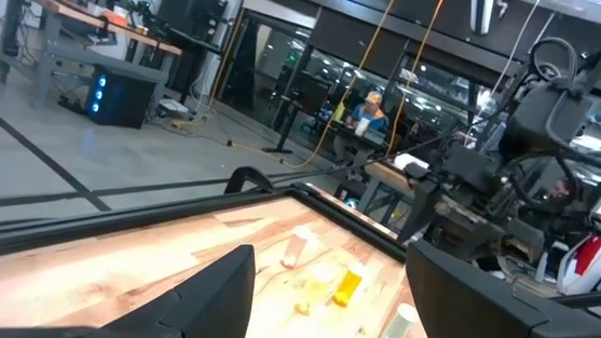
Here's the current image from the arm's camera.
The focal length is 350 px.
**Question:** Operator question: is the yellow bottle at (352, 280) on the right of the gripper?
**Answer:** Yes

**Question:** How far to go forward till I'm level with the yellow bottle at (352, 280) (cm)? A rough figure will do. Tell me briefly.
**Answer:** Still 32 centimetres.

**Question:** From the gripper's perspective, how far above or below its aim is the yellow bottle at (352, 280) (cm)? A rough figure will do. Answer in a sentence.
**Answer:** The yellow bottle at (352, 280) is 22 centimetres down.

